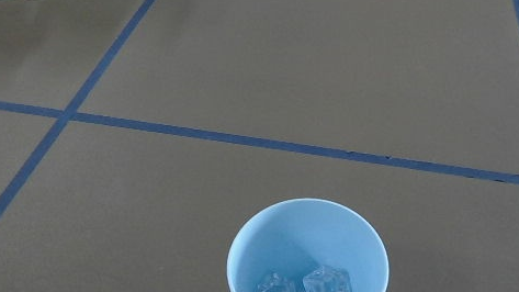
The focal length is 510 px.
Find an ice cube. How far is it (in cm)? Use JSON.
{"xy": [328, 287], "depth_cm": 28.9}
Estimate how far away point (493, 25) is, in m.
0.55
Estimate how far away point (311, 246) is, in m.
0.29
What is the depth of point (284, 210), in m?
0.27
